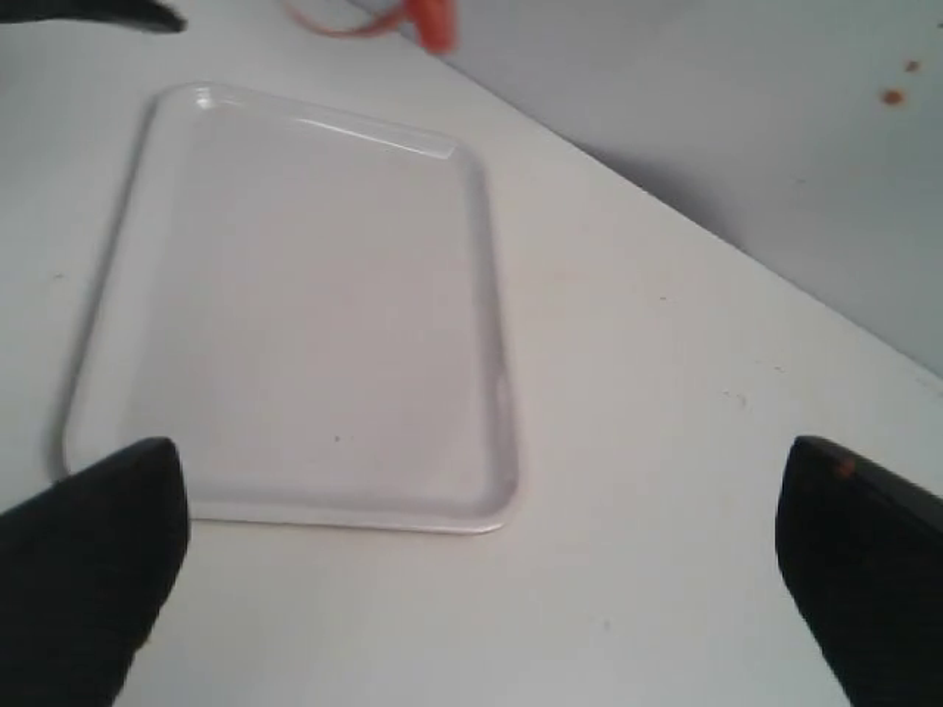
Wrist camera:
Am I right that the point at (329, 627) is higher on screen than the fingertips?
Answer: No.
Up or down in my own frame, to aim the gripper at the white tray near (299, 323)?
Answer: Move the gripper down.
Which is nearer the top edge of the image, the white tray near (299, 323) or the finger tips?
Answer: The white tray near (299, 323) is nearer the top of the image than the finger tips.
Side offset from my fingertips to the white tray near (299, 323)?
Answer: I'd say 8.4 centimetres left.
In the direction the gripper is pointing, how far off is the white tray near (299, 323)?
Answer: Still 24.1 centimetres.
